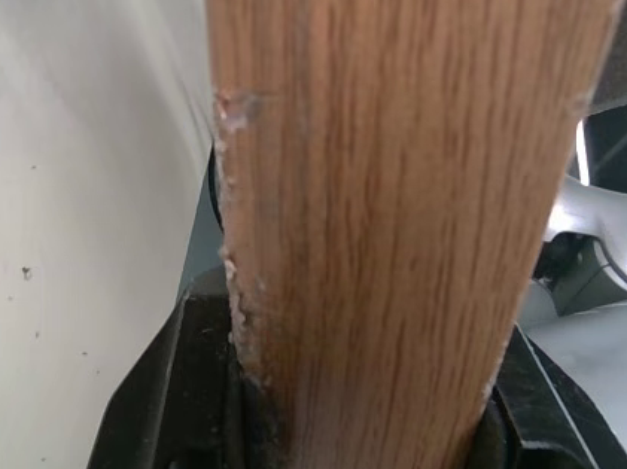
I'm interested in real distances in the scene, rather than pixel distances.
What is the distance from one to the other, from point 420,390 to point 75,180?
215mm

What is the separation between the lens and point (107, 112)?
0.899 feet

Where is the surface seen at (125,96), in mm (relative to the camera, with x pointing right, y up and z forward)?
(-95, 70, 293)

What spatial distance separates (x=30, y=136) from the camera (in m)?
0.219

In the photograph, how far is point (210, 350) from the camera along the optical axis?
7.2cm

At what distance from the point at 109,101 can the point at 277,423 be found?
0.245 metres

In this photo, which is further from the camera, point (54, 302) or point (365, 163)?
point (54, 302)

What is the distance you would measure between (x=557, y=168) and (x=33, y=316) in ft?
0.658

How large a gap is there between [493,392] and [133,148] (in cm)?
25.8

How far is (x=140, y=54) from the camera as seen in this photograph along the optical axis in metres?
0.313

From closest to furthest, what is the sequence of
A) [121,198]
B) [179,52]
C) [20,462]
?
[20,462], [121,198], [179,52]

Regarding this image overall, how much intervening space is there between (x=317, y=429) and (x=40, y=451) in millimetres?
177

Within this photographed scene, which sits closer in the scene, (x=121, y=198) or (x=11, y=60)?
(x=11, y=60)

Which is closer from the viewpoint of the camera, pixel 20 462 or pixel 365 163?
pixel 365 163

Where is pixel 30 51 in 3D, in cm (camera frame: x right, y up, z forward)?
(-11.1, 7.2, 22.4)

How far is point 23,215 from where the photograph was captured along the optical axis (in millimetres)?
210

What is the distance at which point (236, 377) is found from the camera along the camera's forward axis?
0.070 meters

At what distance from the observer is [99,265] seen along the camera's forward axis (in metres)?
0.252

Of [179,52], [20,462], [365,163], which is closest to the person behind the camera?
[365,163]

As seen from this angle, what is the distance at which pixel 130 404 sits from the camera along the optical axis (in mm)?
64

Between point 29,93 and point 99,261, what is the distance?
75 millimetres

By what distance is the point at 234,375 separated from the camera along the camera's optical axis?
69mm

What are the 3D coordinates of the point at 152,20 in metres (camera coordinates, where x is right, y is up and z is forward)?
(-0.092, 0.123, 0.333)
